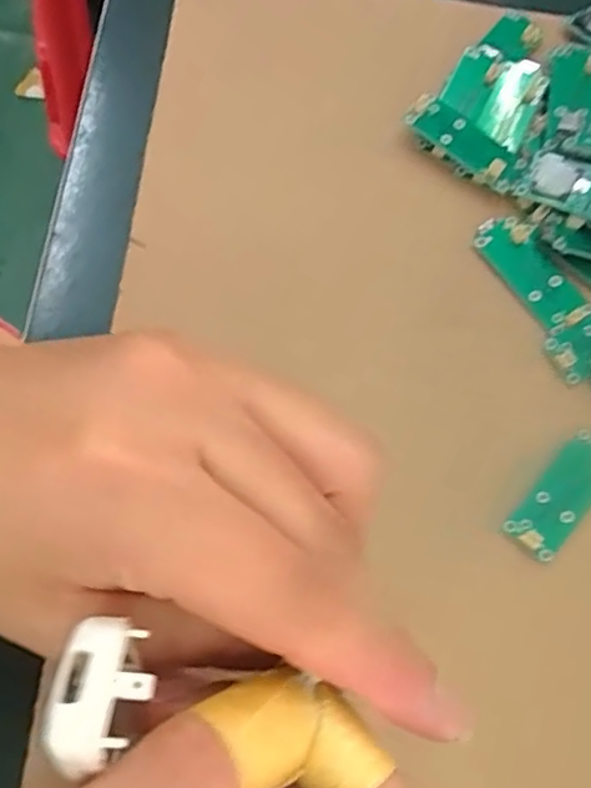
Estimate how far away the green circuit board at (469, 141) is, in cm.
26.9
